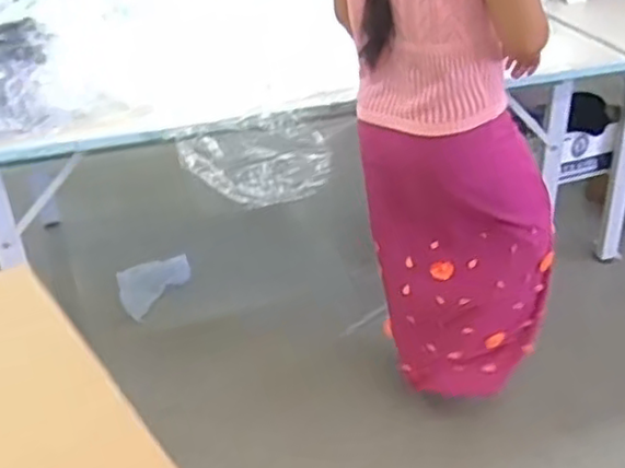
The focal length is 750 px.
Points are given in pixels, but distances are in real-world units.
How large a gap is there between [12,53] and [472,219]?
3.233 ft

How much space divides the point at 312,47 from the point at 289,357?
2.810ft

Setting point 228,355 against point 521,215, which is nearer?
point 521,215

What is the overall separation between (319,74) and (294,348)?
0.798 metres

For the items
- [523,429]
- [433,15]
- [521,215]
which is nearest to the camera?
[433,15]

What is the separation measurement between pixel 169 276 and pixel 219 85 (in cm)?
73.5

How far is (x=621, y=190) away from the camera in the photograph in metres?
2.088

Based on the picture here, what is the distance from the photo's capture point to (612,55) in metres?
1.898

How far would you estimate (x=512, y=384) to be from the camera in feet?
5.766

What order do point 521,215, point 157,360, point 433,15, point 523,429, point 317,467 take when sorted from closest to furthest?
1. point 433,15
2. point 521,215
3. point 523,429
4. point 317,467
5. point 157,360

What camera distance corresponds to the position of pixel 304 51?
1.750m

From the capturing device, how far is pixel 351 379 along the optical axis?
6.548ft

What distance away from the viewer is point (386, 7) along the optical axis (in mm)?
1321

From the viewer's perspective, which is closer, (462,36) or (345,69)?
(462,36)

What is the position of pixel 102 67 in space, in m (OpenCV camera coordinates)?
(-0.464, -0.369, 1.667)

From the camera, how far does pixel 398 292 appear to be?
1.720 metres

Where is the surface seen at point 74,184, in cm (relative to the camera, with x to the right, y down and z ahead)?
(-73.6, -15.5, 235.8)

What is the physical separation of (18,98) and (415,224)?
33.07 inches

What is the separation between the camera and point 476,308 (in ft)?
5.513

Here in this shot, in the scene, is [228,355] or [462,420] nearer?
[462,420]

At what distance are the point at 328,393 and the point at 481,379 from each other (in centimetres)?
46.7

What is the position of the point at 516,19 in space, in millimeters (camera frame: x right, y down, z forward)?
(348, -368, 1251)

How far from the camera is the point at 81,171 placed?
92.59 inches
